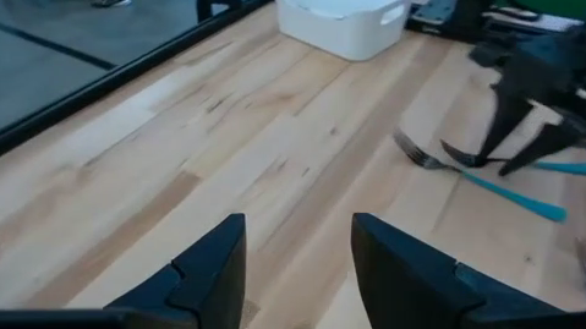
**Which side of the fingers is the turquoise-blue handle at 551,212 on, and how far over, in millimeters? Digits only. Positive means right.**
269

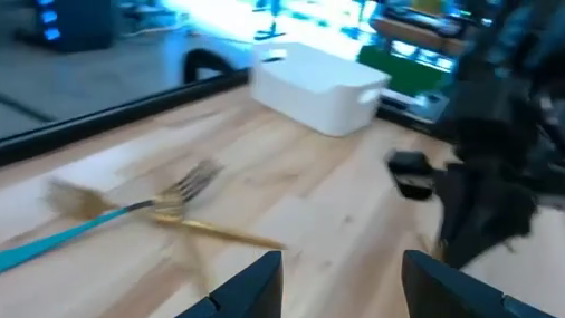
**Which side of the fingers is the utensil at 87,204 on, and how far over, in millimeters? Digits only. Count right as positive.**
-201

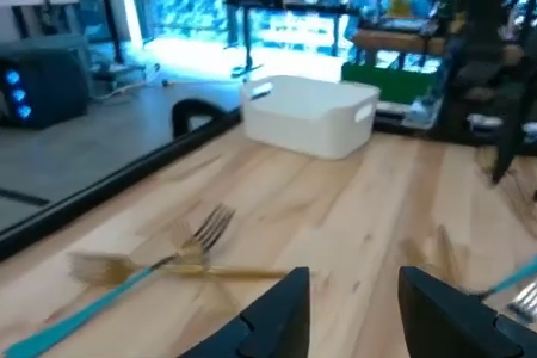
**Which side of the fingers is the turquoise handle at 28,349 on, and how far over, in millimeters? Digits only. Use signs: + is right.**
-219

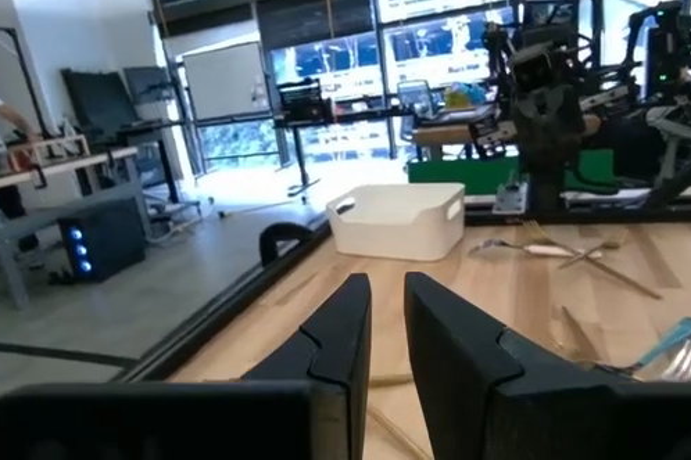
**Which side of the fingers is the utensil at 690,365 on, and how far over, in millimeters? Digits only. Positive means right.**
272

